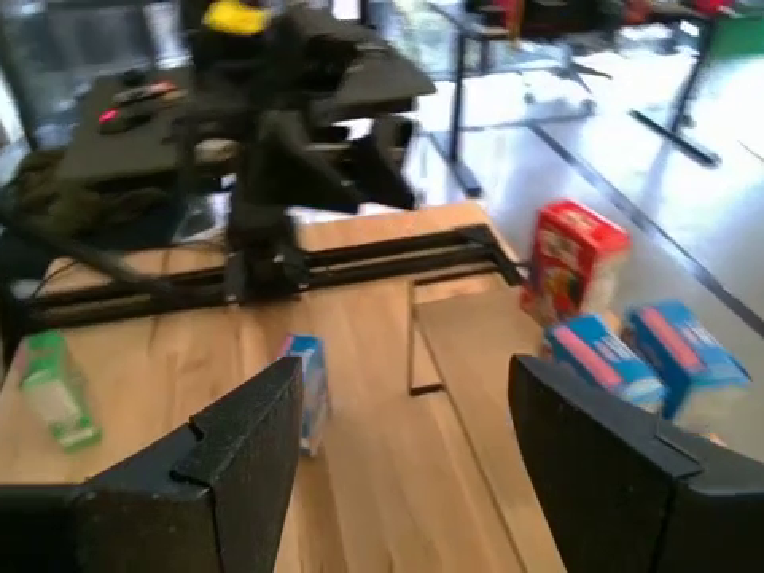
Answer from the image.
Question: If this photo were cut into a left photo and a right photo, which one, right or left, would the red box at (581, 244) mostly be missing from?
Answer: left

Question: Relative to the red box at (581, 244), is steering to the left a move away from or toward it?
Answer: away from

